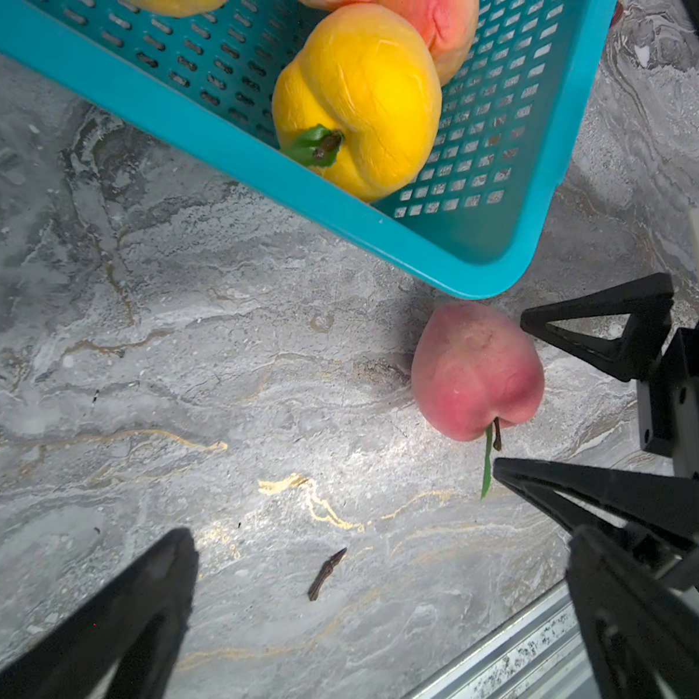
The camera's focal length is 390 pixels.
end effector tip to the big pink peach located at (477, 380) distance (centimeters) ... 12.5
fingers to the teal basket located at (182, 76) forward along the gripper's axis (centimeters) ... 16.9
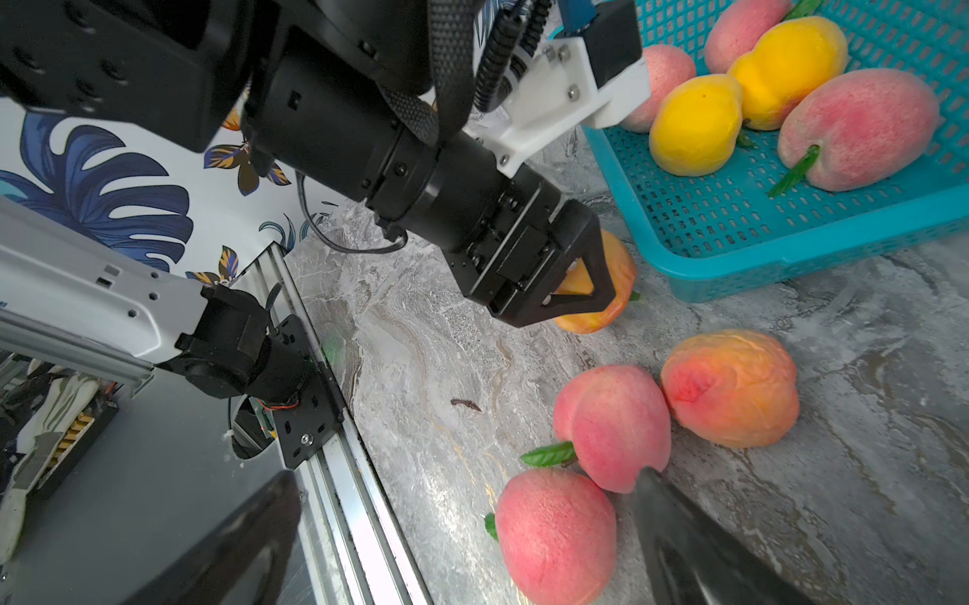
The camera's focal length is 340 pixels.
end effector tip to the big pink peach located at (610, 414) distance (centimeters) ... 13.9
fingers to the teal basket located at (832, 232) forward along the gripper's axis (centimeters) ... 11.4
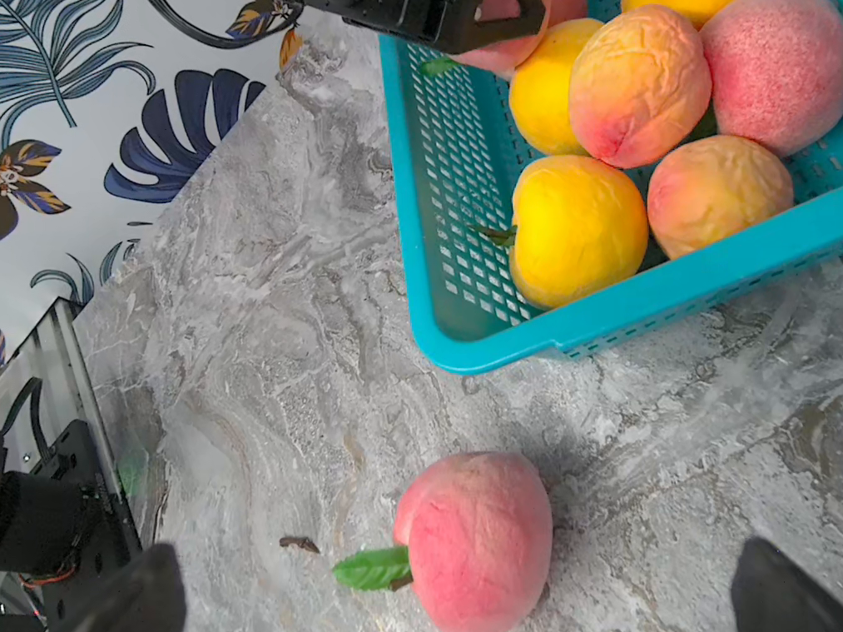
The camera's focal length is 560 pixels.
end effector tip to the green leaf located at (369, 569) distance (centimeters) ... 18.2
